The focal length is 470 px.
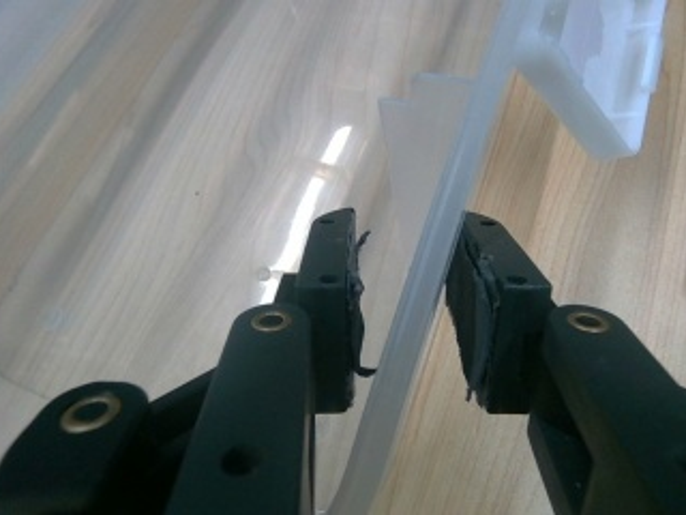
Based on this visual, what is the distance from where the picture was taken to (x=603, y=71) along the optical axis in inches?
4.72

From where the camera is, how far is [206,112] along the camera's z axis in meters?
0.225

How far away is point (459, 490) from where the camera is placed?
0.143 metres

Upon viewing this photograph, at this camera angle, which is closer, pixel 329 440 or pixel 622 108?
pixel 622 108

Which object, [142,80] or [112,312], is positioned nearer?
[112,312]

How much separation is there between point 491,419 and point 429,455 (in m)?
0.023

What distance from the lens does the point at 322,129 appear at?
0.209 meters

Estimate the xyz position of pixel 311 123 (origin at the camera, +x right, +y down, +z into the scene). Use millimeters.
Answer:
(-14, -61, 212)

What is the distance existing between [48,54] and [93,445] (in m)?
0.277

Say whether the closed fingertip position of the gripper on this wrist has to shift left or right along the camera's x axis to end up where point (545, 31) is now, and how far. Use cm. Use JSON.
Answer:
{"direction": "right", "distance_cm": 2.7}

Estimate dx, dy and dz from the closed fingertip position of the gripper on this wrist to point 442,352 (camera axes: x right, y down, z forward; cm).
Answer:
(1.8, 3.1, 5.0)

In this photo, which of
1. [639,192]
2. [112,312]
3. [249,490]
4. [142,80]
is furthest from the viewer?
[142,80]

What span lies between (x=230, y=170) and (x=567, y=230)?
14.2cm

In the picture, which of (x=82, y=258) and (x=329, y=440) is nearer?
(x=329, y=440)

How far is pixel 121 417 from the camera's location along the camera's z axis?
0.193 feet

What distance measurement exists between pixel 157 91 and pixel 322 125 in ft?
0.295

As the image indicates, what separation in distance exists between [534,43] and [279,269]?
0.120m

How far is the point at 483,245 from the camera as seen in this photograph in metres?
0.090

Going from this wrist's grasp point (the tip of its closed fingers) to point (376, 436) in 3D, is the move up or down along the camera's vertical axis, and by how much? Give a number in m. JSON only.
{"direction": "down", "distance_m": 0.031}

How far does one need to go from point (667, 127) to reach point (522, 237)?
0.078 metres

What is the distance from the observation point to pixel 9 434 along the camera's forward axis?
0.179 meters

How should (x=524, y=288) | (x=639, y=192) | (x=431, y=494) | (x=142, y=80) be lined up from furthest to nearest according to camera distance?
1. (x=142, y=80)
2. (x=639, y=192)
3. (x=431, y=494)
4. (x=524, y=288)

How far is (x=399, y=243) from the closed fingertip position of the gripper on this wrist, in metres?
0.071

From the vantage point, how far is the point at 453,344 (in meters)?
0.161

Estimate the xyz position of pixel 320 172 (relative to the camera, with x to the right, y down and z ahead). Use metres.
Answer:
(-0.009, -0.036, 0.200)

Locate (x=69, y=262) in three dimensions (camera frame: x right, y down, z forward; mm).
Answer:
(-116, 2, 204)

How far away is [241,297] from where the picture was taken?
0.184m
